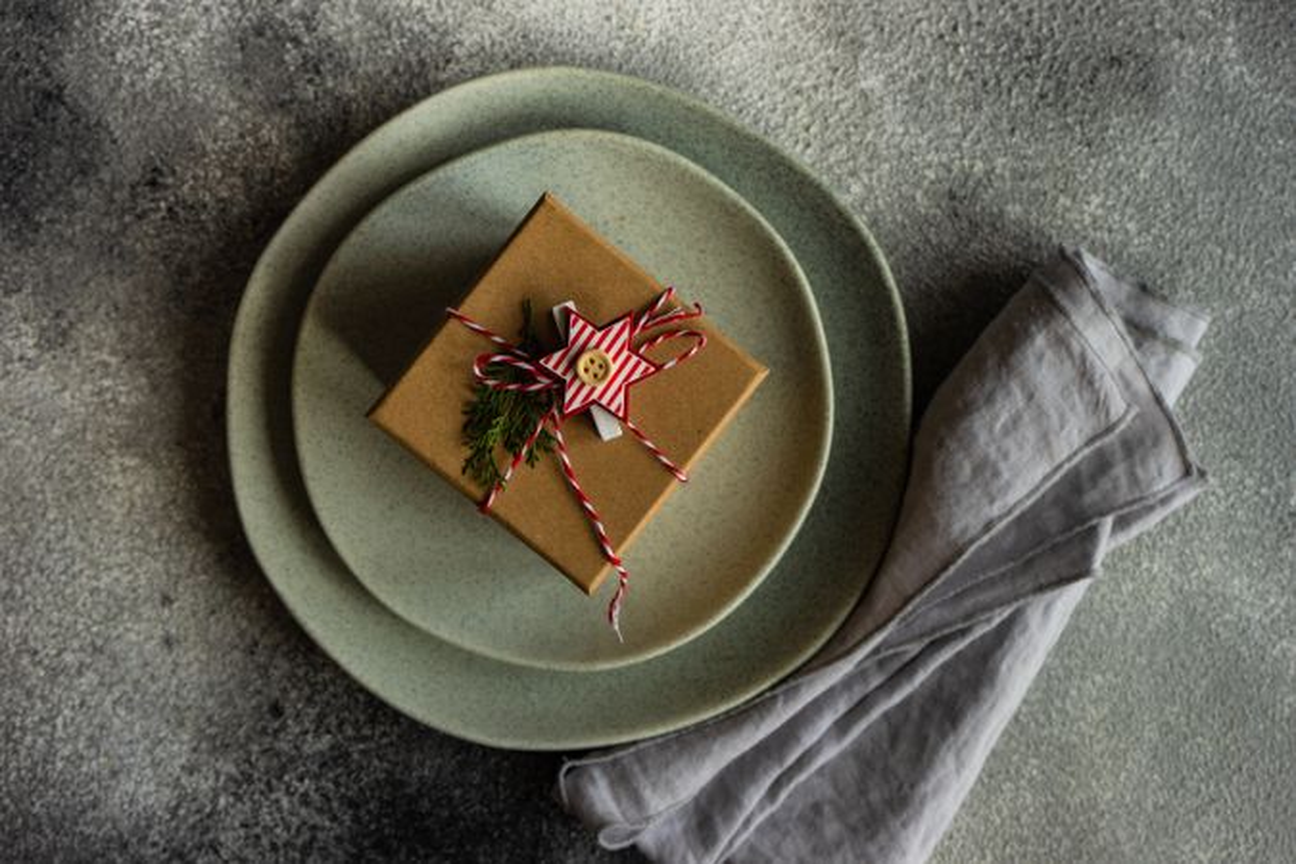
How long is the green fir sprig at <505, 415> in actual size? [m]
Answer:
0.069 metres
I'd like to know the width of the green ceramic plate at <722, 646>. [m]
Answer:
0.264 metres
how wide is the gift box at <596, 459>, more than 0.08 metres? True or false?
Answer:
true
For a two-finger grasp, how wide is the green fir sprig at <505, 415>? [m]
Answer:
0.033 metres
